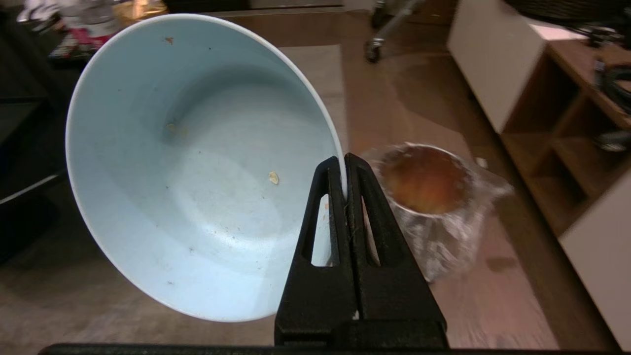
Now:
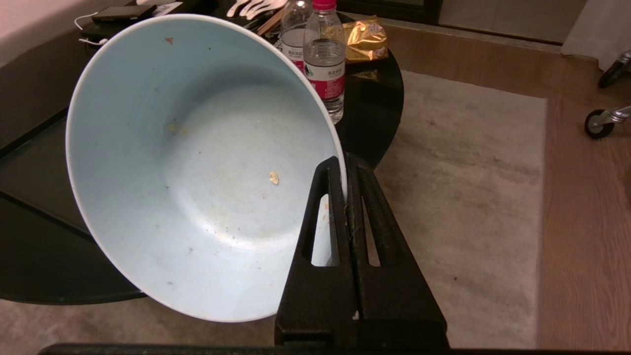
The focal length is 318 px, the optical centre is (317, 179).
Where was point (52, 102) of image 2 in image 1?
[0, 81]
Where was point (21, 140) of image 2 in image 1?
out of view
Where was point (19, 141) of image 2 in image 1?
out of view
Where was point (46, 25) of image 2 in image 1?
out of view
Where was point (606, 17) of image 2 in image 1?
out of view
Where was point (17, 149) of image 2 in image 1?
out of view
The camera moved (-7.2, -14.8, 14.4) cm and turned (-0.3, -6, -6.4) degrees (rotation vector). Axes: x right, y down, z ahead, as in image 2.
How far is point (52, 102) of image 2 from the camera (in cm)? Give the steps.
Match in image 1: (0, 81)
Lens distortion: small
Without the rotation = (0, 81) rotated by (0.3, 6, 6.4) degrees = (71, 58)
Parallax in y = 58 - 102 = -44 px
Pixels from centre = 58 - 179 = -121 px
Depth = (focal length · move down - pixels from centre · move ahead) / parallax = (318 · (-14.8) - (-121) · 14.4) / (-44) = (-4706.4 - (-1742.4)) / (-44) = -2964 / (-44) = 67.4 cm
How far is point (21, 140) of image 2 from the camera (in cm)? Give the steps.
Match in image 1: out of view, so can't triangulate
Estimated depth ≈ 56.3 cm
